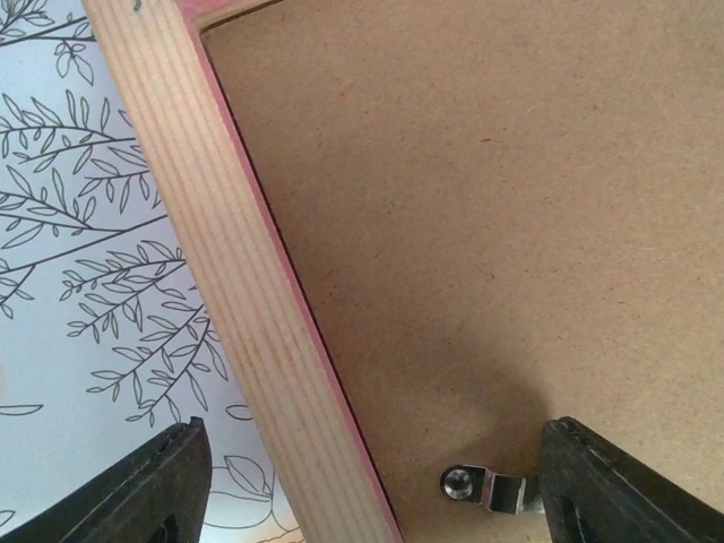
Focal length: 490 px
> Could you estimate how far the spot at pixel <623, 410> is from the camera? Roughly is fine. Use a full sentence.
Measured from the camera, the spot at pixel <623, 410> is 10 cm away.
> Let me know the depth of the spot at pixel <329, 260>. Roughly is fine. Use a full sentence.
The estimated depth of the spot at pixel <329, 260> from the camera is 10 cm.
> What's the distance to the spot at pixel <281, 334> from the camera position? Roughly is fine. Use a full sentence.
Relative to the camera, the spot at pixel <281, 334> sits at a depth of 9 cm.
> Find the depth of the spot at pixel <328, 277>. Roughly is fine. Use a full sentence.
The camera's distance to the spot at pixel <328, 277> comes out to 10 cm.
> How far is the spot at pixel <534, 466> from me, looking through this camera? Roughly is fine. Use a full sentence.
The spot at pixel <534, 466> is at a depth of 11 cm.
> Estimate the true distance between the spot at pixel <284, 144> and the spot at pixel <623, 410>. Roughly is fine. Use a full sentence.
The distance from the spot at pixel <284, 144> to the spot at pixel <623, 410> is 9 cm.
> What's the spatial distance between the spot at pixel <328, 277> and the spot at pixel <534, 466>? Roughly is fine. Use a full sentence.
A straight line from the spot at pixel <328, 277> to the spot at pixel <534, 466> would be 6 cm long.
